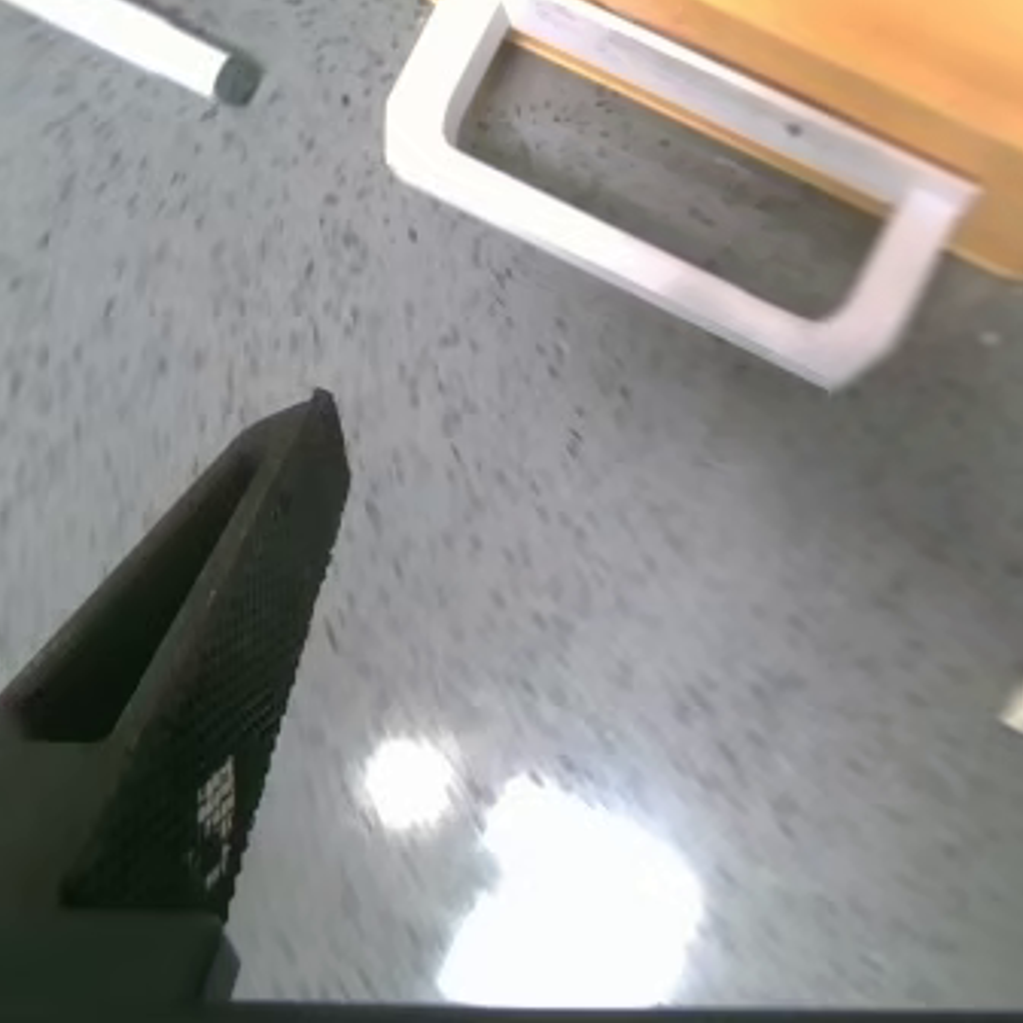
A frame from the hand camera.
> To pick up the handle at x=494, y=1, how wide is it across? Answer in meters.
The handle at x=494, y=1: about 0.058 m.
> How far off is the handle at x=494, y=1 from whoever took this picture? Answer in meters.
Roughly 0.256 m from the viewpoint.
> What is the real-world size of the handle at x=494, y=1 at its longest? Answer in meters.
around 0.145 m
